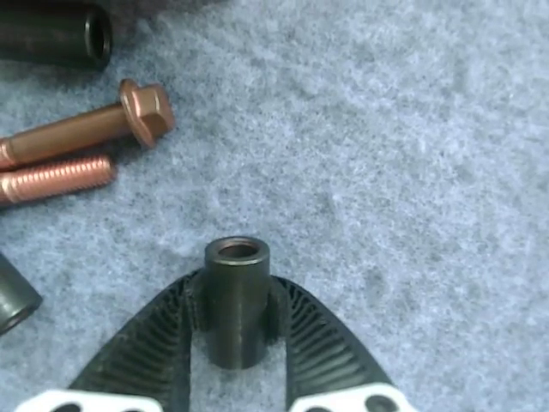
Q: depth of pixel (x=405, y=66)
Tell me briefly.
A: 13.4cm.
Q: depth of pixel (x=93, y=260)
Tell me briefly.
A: 13.1cm.
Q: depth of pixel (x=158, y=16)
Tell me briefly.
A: 13.2cm.
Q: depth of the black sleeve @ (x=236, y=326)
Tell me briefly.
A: 10.6cm.
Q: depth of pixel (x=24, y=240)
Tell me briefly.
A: 13.0cm.
